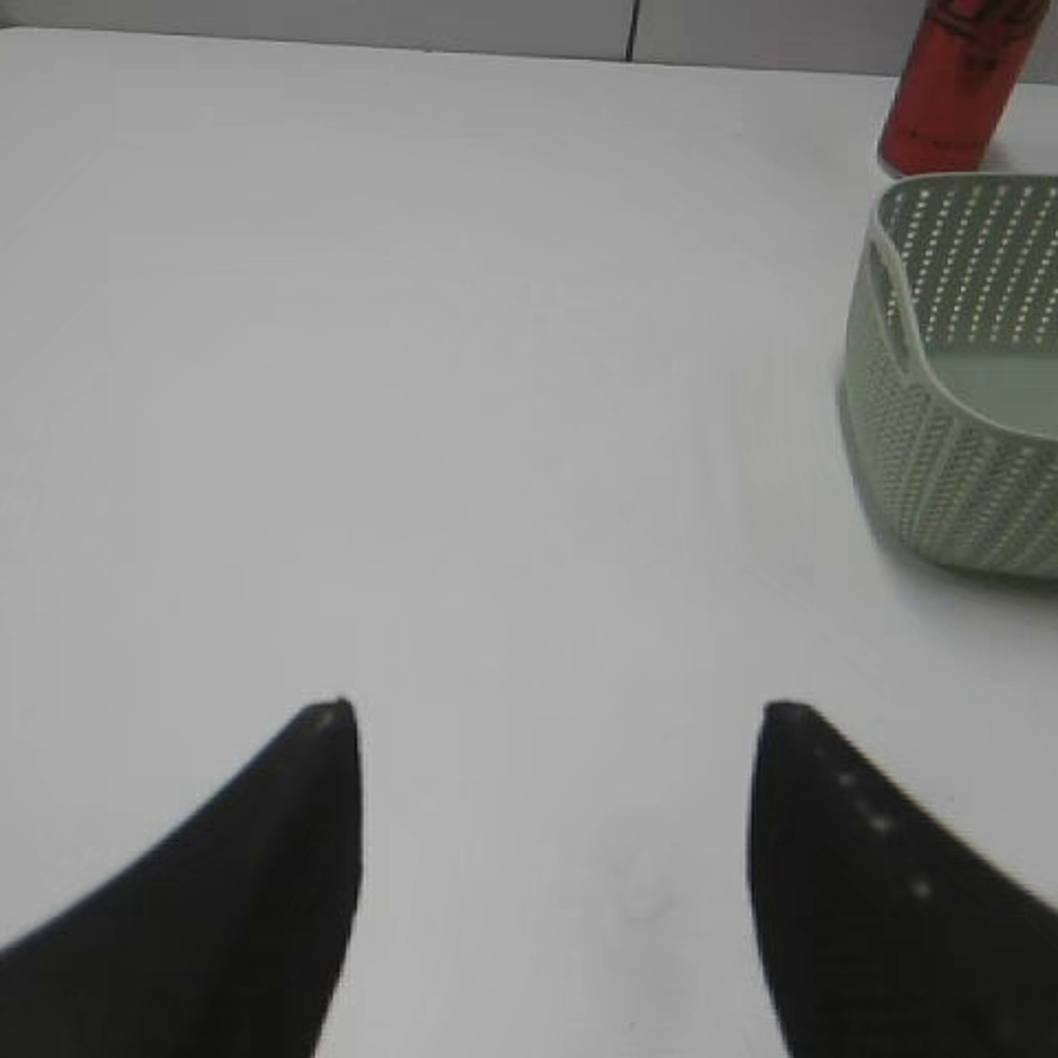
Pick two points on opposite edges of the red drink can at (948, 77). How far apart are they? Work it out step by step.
True size ≈ 5.1 cm
Endpoints: (908, 63), (1006, 98)
Apparent size = √((1006 - 908)² + (98 - 63)²) = 104 px
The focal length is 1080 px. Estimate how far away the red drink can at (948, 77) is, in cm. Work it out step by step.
Distance = focal length × true size / apparent size = 1080 × 5.1 / 104 = 53.0 cm
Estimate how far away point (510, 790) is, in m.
0.33
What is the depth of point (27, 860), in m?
0.31
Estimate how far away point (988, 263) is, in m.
0.46
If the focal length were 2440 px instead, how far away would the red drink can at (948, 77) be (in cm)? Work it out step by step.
Distance = focal length × true size / apparent size = 2440 × 5.1 / 104 = 119.7 cm
